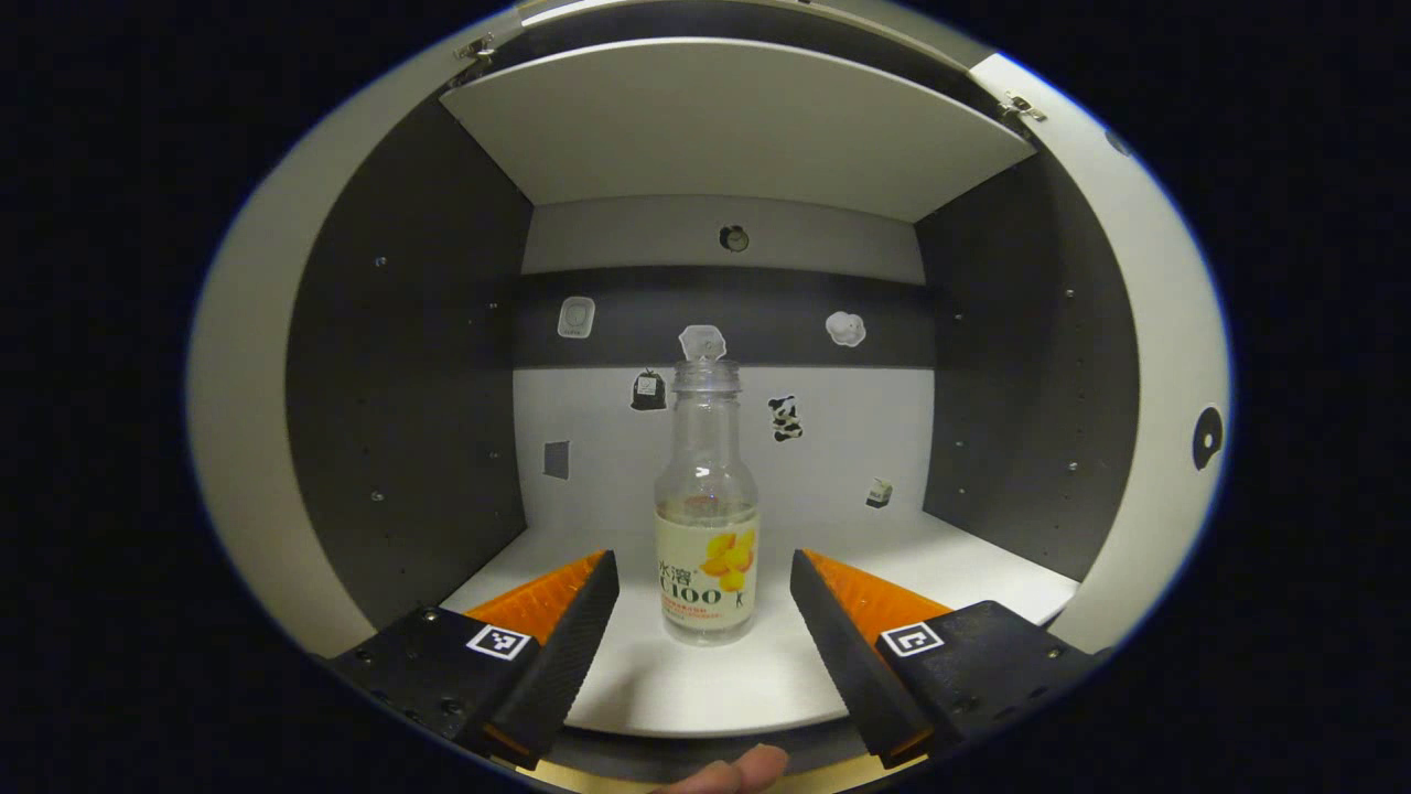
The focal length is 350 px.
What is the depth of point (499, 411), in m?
0.300
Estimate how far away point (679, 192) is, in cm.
32.2
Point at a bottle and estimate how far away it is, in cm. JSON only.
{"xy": [708, 494], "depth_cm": 16.8}
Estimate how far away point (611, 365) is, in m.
0.325
